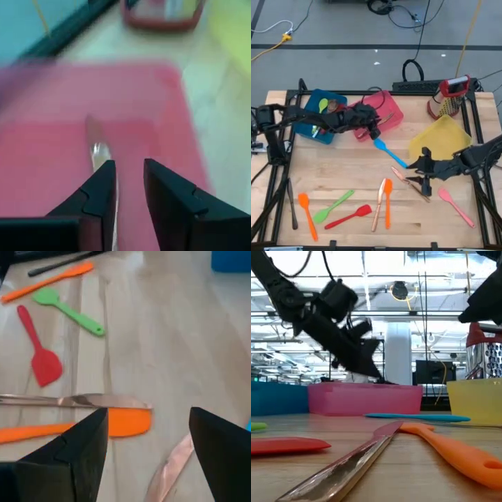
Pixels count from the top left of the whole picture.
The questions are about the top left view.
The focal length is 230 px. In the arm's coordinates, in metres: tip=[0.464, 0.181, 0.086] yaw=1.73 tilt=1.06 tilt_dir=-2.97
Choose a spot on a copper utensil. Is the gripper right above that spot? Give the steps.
Copper utensil: pixel (95, 142)
Where the gripper would land: (123, 222)
Gap right in the image ≈ -0.024 m
Gap up in the image ≈ 0.074 m
Image right, in the arm's axes = (cos(yaw), sin(yaw)) = (cos(1.73), sin(1.73)) = (-0.159, 0.987)
Image up, in the arm's axes = (-sin(yaw), cos(yaw)) = (-0.987, -0.159)
Move = gap right × image right + gap up × image up = -0.024 × (-0.159, 0.987) + 0.074 × (-0.987, -0.159) = (-0.069, -0.035) m
Goal = tip + move = (0.464, 0.181) + (-0.069, -0.035) = (0.395, 0.146) m
Distance to move = √((-0.069)² + (-0.035)²) = 0.077 m
Lined up (within 0.02 m)? 0.077 ≥ 0.02, so no
